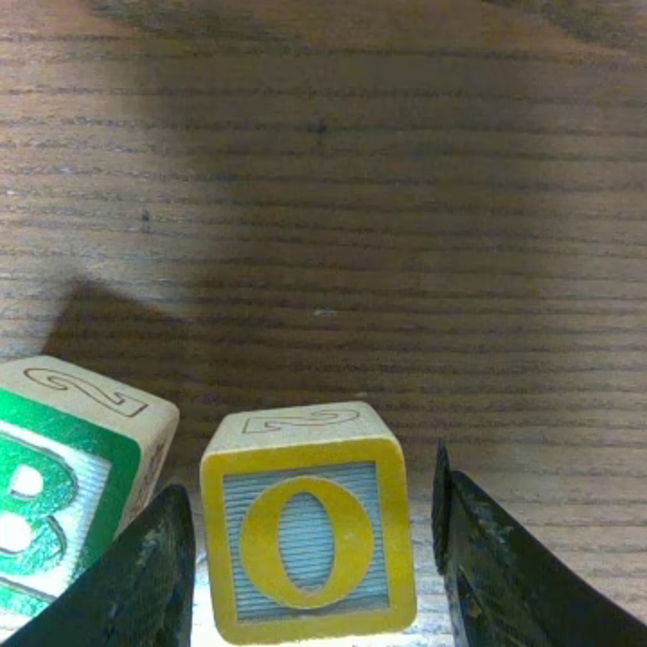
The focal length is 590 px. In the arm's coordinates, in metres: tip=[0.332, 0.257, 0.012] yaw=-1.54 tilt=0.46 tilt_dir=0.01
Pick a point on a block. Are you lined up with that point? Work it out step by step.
Block: at (302, 464)
Spot straight below the gripper: (302, 534)
Error right in the picture ≈ 0.000 m
Error up in the picture ≈ 0.014 m
Picture right, in the arm's axes = (cos(yaw), sin(yaw)) = (cos(-1.54), sin(-1.54)) = (0.031, -1.000)
Picture up, in the arm's axes = (-sin(yaw), cos(yaw)) = (1.000, 0.031)
Move = error right × picture right + error up × picture up = 0.000 × (0.031, -1.000) + 0.014 × (1.000, 0.031) = (0.014, 0.000) m
Goal = tip + move = (0.332, 0.257) + (0.014, 0.000) = (0.346, 0.257) m
Distance to move = √(0.014² + 0.000²) = 0.014 m
Lined up (within 0.02 m)? 0.014 < 0.02, so yes
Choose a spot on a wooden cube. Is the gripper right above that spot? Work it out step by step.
Wooden cube: at (47, 443)
Spot straight below the gripper: (302, 534)
Error right in the picture ≈ -0.037 m
Error up in the picture ≈ 0.016 m
Picture right, in the arm's axes = (cos(yaw), sin(yaw)) = (cos(-1.54), sin(-1.54)) = (0.031, -1.000)
Picture up, in the arm's axes = (-sin(yaw), cos(yaw)) = (1.000, 0.031)
Move = error right × picture right + error up × picture up = -0.037 × (0.031, -1.000) + 0.016 × (1.000, 0.031) = (0.015, 0.037) m
Goal = tip + move = (0.332, 0.257) + (0.015, 0.037) = (0.347, 0.294) m
Distance to move = √(0.015² + 0.037²) = 0.040 m
Lined up (within 0.02 m)? 0.040 ≥ 0.02, so no
